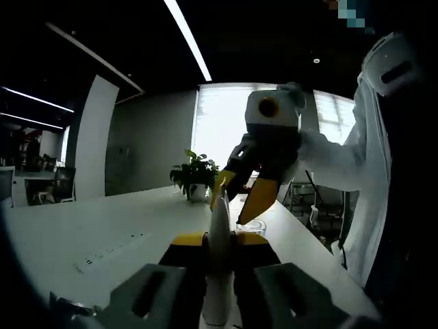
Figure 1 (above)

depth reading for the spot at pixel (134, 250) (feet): 1
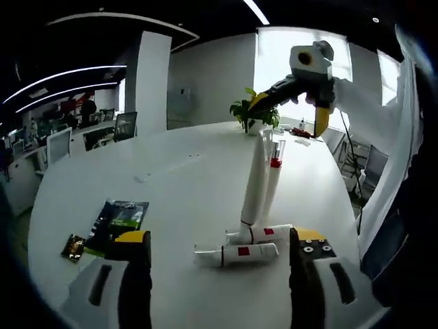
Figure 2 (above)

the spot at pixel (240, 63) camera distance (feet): 7
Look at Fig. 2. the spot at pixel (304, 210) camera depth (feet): 1
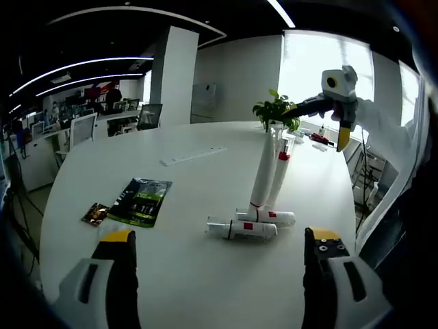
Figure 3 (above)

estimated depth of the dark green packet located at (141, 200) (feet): 1
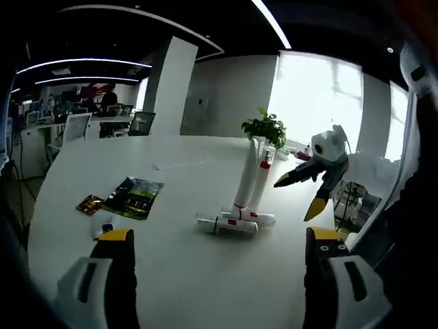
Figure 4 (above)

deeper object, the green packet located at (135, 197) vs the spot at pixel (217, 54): spot at pixel (217, 54)
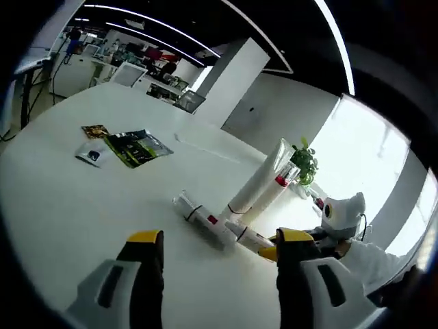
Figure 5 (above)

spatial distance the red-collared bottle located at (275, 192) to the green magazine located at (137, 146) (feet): 1
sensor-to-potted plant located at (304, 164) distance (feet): 3
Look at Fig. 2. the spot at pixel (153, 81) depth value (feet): 7
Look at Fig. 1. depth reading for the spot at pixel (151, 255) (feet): 1
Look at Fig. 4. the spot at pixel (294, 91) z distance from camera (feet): 7
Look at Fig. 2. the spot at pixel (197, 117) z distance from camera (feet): 10
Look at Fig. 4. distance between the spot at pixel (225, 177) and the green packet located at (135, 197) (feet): 1
